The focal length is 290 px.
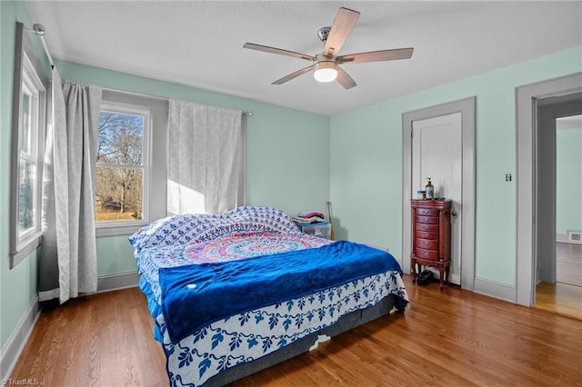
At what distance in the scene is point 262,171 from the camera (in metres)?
4.46

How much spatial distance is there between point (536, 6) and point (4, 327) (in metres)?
4.22

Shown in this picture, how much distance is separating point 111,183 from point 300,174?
9.03ft

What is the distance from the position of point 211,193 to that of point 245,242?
1.08 meters

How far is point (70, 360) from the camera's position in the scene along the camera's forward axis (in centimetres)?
198

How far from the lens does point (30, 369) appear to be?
186cm

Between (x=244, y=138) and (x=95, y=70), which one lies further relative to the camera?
(x=244, y=138)

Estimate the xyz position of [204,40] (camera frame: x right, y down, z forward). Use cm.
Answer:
(-78, -138, 260)

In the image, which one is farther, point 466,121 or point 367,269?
point 466,121

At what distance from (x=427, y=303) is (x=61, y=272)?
364 centimetres

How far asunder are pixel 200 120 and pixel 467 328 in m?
3.67

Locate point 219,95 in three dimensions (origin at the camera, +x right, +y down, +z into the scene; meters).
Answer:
(-1.00, -1.37, 4.05)

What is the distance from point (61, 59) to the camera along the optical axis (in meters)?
3.01

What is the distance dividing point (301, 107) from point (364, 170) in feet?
4.78

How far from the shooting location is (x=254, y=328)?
5.99 feet

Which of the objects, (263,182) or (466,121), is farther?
(263,182)

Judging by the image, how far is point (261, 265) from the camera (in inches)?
88.1

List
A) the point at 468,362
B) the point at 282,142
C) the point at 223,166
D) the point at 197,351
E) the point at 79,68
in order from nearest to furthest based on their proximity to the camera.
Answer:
1. the point at 197,351
2. the point at 468,362
3. the point at 79,68
4. the point at 223,166
5. the point at 282,142

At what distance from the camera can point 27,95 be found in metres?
2.63

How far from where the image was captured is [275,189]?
4.61 metres

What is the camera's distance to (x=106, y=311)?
2771mm

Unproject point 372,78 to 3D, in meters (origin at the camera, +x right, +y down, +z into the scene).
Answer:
(0.98, -1.39, 3.48)

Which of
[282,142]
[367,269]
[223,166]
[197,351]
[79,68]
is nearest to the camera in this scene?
[197,351]
